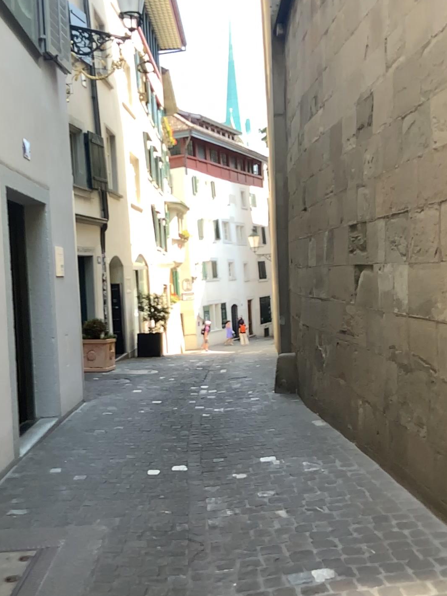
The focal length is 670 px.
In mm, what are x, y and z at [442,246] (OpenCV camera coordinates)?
(1074, -255, 3324)

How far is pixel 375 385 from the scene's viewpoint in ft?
14.8

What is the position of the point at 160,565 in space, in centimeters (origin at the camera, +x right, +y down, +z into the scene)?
(-29, 124, 317)

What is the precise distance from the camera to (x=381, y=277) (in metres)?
4.35

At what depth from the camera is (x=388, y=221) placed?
4.18m

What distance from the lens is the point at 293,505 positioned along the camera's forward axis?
3868 millimetres

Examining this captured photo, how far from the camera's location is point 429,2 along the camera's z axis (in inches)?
134

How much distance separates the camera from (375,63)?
4.33 metres

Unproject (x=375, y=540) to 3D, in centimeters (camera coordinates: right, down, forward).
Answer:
(72, 115, 327)

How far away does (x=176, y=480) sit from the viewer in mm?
4484

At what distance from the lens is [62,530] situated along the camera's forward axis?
3590mm

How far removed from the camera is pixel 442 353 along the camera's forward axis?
336 centimetres
